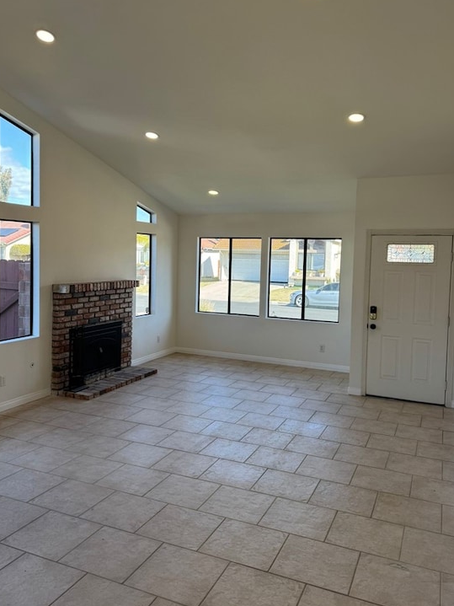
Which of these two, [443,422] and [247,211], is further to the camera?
[247,211]

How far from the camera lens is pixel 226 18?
10.1 ft

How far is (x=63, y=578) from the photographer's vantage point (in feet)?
8.02

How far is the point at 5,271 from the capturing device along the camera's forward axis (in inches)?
192

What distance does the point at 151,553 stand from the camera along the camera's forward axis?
2663 millimetres

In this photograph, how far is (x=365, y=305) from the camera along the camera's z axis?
18.6 feet

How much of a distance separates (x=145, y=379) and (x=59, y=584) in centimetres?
396

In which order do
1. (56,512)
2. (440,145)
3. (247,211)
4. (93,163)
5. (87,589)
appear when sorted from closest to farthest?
(87,589) < (56,512) < (440,145) < (93,163) < (247,211)

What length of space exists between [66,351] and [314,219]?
155 inches

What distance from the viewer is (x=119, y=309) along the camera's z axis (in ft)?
21.0

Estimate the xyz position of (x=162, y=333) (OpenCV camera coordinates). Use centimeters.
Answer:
(-108, 50, 779)

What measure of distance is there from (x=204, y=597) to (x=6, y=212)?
4024mm

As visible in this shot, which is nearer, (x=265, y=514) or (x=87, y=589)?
(x=87, y=589)

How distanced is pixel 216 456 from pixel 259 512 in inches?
35.7

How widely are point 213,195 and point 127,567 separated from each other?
17.4 ft

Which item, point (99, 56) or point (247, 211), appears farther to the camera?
point (247, 211)

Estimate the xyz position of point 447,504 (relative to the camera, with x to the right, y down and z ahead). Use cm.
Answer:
(150, 137, 328)

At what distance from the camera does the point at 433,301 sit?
5392 mm

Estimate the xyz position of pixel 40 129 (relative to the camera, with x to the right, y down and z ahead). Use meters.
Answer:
(-2.06, -1.92, 5.07)

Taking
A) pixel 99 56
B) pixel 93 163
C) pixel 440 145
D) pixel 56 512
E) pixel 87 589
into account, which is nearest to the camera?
pixel 87 589

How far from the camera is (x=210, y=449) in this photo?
4098 mm

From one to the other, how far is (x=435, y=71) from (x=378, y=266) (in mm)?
2577

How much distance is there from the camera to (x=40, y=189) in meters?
5.13
